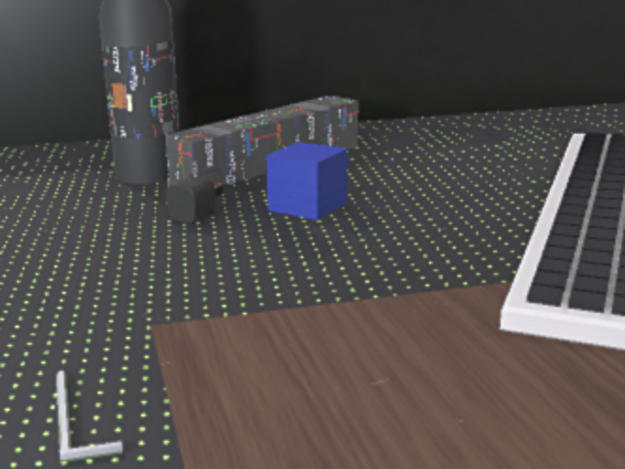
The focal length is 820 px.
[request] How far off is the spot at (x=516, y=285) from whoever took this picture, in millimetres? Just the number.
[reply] 459
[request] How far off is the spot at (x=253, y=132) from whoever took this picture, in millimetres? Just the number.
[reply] 681
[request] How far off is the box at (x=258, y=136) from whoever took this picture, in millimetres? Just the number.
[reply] 687
